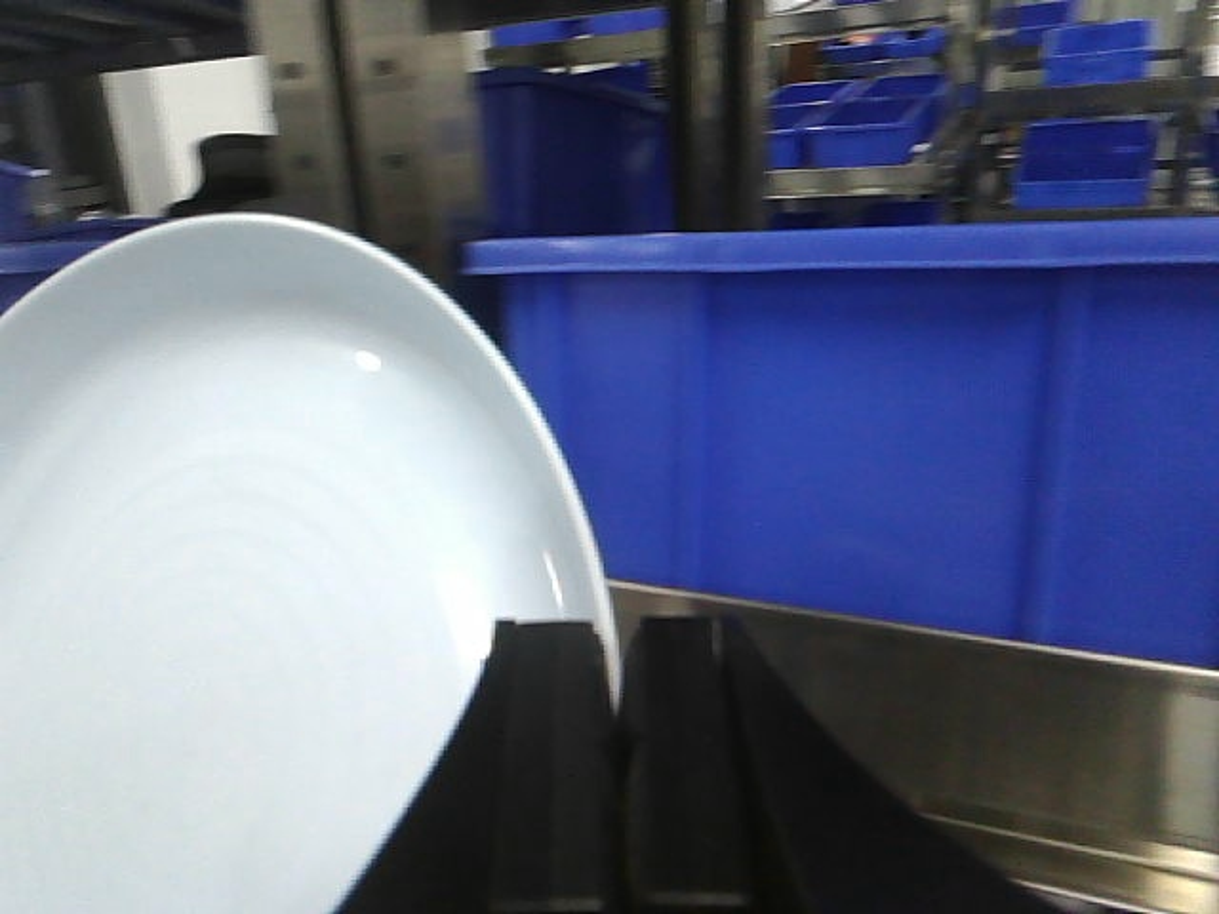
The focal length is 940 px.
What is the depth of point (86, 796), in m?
0.181
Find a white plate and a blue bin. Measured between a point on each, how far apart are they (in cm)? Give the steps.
White plate: at (286, 486), depth ≈ 17.3 cm
Blue bin: at (945, 427), depth ≈ 35.4 cm
Difference in the image plane ≈ 18.5 cm
Depth difference = 35.4 − 17.3 = 18.1 cm
Straight-line distance = √(difference in the image plane² + depth difference²) = √(18.5² + 18.1²) = 25.9 cm
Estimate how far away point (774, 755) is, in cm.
8.4
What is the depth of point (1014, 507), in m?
0.351
